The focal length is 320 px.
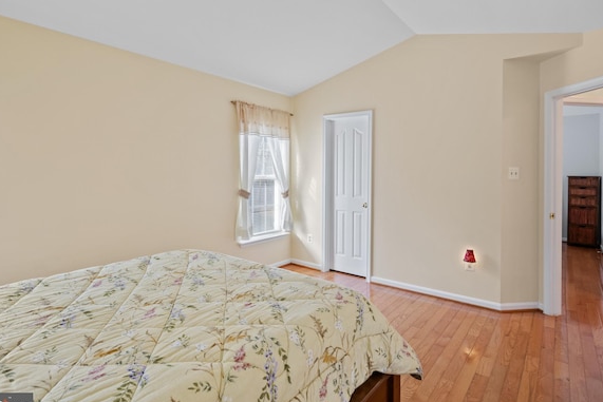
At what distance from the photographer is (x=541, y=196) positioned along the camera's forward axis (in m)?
3.01

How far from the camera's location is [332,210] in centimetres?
428

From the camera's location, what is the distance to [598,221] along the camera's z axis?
5396mm

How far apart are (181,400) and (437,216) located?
3101mm

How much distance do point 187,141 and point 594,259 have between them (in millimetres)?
5858

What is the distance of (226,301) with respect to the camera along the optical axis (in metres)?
1.41

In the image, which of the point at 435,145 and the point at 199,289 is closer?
the point at 199,289

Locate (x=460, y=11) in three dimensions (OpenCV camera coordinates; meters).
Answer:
(1.33, -1.59, 2.63)

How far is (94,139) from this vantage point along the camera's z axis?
253 centimetres

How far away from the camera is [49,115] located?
7.50 feet

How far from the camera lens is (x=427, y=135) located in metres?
3.37

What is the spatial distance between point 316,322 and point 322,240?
9.88 feet

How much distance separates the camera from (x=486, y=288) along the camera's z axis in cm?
313

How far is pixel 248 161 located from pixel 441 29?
7.99 feet

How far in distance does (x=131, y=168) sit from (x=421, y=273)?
309 centimetres

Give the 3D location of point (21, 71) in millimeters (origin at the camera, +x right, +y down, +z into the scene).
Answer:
(-1933, -898, 2152)

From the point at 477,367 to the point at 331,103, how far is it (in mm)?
3127

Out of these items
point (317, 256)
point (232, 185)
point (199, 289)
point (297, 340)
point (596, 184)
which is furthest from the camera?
point (596, 184)

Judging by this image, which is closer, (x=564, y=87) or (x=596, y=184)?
(x=564, y=87)

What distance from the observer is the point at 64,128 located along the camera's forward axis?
7.76 ft

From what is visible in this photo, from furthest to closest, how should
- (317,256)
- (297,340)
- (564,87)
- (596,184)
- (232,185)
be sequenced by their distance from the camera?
(596,184)
(317,256)
(232,185)
(564,87)
(297,340)

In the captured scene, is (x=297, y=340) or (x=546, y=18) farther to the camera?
(x=546, y=18)

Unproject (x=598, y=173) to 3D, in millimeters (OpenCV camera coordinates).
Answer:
(5215, -487, 5651)
